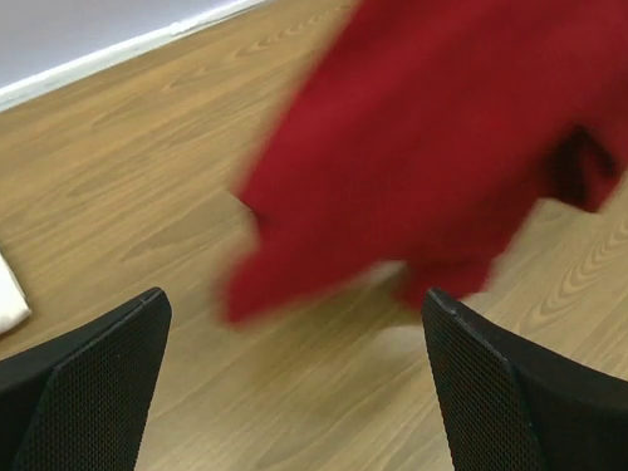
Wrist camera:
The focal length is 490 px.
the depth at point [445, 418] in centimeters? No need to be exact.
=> 13
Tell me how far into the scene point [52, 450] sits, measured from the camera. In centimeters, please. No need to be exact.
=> 8
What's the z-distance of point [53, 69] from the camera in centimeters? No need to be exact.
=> 56
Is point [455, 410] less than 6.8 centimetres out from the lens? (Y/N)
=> N
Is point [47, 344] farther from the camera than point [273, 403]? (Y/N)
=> N
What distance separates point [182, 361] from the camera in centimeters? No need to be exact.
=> 42
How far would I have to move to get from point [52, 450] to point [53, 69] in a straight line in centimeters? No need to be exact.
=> 59
